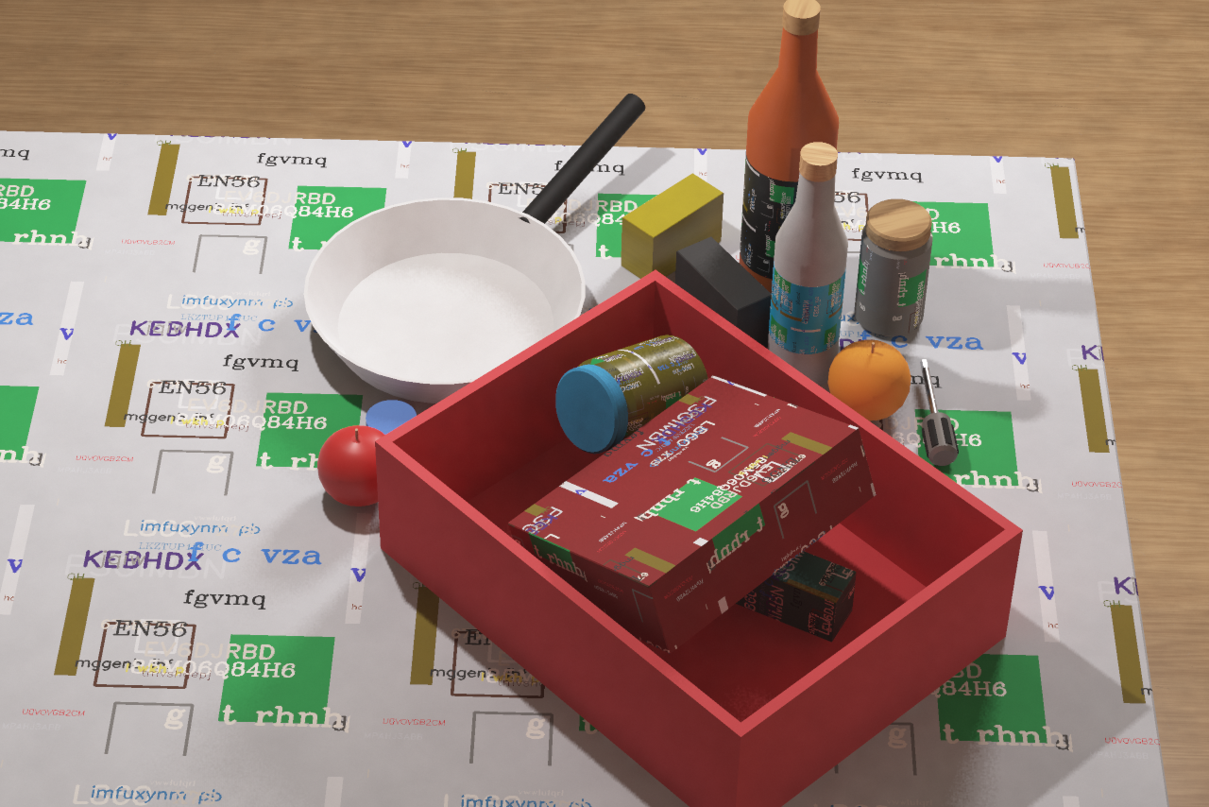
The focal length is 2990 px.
- How do the box at x=697, y=508 and pixel x=1102, y=380 compare, which is closer to the camera?
- The box at x=697, y=508.
- How far into the scene is the jar at x=893, y=267, counting from the camera in m?
- 2.52 metres.
- Camera-to-pixel x=330, y=672 range in m?
- 2.30 metres.
- I want to know how far the bottle at x=809, y=270 is from the camera. (Unit: m)
- 2.44 metres.
- Find the depth of the screwdriver at x=937, y=427. (Unit: m)
- 2.47 metres.
- Pixel x=639, y=429 — depth in m?
- 2.33 metres.
- If I drew a straight line from pixel x=579, y=631 to the jar at x=893, y=267, how long would it be in m?
- 0.50 metres.
